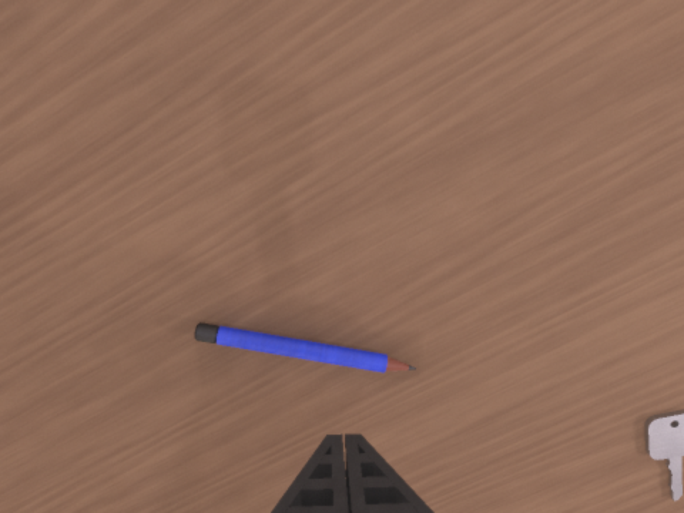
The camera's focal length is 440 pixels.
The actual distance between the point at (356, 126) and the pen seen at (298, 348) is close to 0.100 meters.
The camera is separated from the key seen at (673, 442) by 0.225 meters.
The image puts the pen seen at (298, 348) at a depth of 0.200 meters.
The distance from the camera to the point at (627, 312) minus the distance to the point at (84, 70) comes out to 0.036 meters.
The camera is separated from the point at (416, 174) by 0.187 meters.
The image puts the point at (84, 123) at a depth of 0.177 meters.
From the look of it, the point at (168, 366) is 0.209 meters from the camera.
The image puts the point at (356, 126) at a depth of 0.181 meters.
